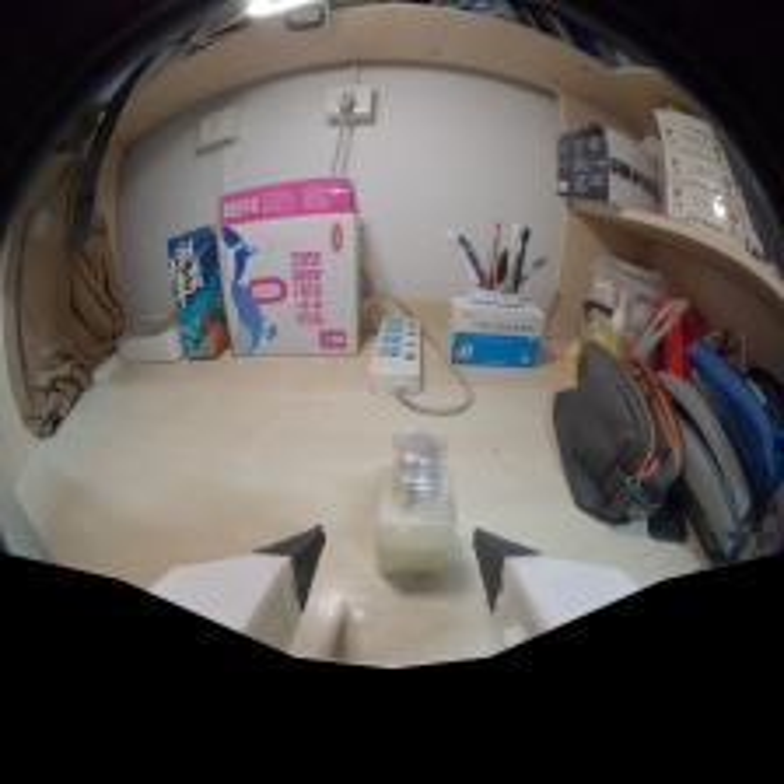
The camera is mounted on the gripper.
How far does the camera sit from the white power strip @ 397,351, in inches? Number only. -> 17
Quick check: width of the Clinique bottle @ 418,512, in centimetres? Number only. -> 4
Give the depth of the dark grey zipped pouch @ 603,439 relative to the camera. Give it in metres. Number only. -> 0.23
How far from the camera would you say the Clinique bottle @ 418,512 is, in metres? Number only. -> 0.16
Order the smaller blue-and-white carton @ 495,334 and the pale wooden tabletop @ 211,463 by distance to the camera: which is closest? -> pale wooden tabletop
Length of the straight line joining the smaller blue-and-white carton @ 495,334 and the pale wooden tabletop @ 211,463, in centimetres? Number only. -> 42
